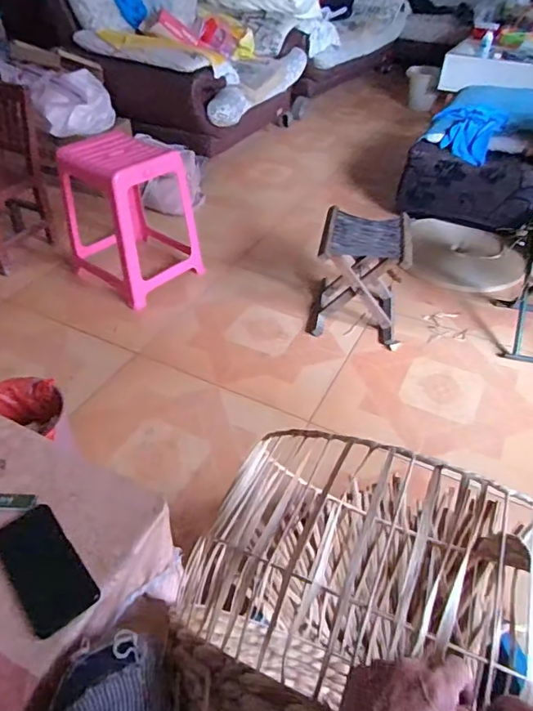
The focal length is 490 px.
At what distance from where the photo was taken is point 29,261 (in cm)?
189.7

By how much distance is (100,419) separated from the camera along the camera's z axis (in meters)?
1.33

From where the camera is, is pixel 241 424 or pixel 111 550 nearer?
pixel 111 550

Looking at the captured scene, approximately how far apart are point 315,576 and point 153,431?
0.63 metres

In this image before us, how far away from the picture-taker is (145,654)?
0.52 m

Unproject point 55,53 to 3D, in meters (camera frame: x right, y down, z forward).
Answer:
(-0.880, -1.263, 2.063)

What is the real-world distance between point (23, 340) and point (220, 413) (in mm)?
731

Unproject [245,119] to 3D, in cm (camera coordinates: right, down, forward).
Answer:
(-10.9, -122.9, 257.1)

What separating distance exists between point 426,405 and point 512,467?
27.0 centimetres

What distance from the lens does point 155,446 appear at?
1310mm

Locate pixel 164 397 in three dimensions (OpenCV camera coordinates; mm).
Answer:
(-295, 122, 1431)

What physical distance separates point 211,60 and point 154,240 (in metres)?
0.84

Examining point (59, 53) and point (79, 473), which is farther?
point (59, 53)

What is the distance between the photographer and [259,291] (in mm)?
1811

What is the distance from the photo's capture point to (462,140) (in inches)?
79.68

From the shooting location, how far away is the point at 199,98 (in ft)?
7.02

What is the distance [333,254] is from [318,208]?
38.11 inches

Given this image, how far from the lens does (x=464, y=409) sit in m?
1.42

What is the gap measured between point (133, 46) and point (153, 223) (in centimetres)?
77.0

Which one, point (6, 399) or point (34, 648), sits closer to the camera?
point (34, 648)

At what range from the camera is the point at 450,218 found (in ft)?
7.11

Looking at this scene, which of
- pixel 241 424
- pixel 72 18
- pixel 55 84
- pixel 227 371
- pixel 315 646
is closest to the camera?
pixel 315 646

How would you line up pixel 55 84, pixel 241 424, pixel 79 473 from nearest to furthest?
pixel 79 473, pixel 241 424, pixel 55 84
